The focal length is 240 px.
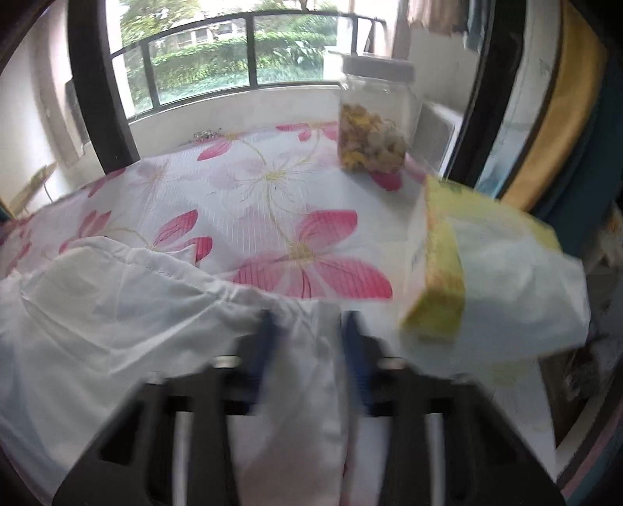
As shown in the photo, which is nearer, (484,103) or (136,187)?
(136,187)

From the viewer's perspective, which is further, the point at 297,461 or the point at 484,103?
the point at 484,103

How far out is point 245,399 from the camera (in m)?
0.068

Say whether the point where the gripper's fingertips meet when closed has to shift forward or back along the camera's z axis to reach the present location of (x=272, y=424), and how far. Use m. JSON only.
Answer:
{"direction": "back", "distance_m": 0.038}

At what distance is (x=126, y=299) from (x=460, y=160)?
0.696m

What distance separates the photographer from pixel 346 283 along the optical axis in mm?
139

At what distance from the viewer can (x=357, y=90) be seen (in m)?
0.157

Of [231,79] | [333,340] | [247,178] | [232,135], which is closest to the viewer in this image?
[333,340]

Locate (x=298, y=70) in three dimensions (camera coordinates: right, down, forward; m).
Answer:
(-0.079, -1.347, 1.330)

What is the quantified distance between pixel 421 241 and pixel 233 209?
14.1cm

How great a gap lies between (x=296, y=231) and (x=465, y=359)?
0.429ft

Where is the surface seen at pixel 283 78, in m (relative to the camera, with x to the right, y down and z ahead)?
(-0.187, -1.287, 1.352)

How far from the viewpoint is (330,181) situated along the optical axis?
0.203m

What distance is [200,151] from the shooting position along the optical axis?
256mm

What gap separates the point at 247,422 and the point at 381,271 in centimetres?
11.4

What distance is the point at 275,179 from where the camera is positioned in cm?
20.8

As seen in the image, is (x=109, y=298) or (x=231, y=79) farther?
(x=231, y=79)

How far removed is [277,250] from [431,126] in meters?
1.865

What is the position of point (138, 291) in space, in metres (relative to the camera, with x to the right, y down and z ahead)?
(-0.115, 0.022, 0.131)

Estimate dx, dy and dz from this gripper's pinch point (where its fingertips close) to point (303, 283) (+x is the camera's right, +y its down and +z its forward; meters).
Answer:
(-0.005, -0.022, 0.010)

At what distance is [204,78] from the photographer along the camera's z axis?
1191 mm

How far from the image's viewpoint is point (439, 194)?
0.389 feet

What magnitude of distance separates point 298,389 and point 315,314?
4.0 centimetres

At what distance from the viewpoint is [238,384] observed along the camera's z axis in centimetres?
7.4

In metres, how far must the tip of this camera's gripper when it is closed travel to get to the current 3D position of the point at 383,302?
0.042

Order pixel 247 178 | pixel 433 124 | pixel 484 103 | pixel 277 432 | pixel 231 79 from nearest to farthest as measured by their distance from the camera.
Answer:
pixel 277 432 → pixel 247 178 → pixel 484 103 → pixel 231 79 → pixel 433 124

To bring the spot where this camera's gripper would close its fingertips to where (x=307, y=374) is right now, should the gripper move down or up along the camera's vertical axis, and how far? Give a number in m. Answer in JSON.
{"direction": "down", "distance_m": 0.019}
